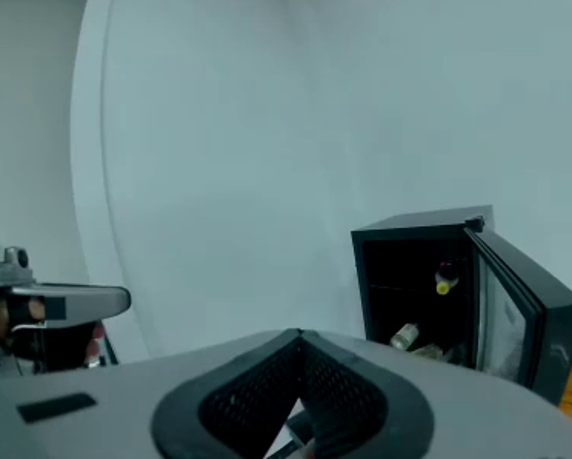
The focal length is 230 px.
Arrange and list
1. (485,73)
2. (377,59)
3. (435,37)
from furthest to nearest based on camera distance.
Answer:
(377,59) → (435,37) → (485,73)

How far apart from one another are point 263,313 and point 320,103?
99.4 cm

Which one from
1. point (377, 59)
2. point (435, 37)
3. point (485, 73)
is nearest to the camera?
point (485, 73)

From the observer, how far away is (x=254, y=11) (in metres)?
0.916

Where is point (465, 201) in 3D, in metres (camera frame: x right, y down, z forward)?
(0.642, -0.098, 0.693)

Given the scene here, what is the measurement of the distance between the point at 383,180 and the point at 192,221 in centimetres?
76.6

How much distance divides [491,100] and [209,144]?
1002 mm

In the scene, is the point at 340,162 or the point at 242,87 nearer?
the point at 242,87

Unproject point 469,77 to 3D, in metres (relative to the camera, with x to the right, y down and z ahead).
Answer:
(0.632, -0.524, 0.570)

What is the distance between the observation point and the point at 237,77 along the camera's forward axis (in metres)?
0.864

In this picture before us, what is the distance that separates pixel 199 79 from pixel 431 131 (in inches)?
35.69

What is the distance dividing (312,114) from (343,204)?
48.1 cm

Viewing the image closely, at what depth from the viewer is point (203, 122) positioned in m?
0.784

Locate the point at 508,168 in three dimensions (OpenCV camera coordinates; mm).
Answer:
(728, -194, 557)

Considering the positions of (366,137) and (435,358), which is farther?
(366,137)

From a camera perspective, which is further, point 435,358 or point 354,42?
point 354,42

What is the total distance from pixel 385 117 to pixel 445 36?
40.3 centimetres

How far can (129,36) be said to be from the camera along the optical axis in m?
0.603

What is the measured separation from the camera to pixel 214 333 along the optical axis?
2.537ft

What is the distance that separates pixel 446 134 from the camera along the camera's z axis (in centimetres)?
68.9

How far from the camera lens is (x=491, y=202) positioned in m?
0.624

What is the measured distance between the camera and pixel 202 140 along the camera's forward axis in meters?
0.782

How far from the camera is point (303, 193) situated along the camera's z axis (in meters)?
1.046
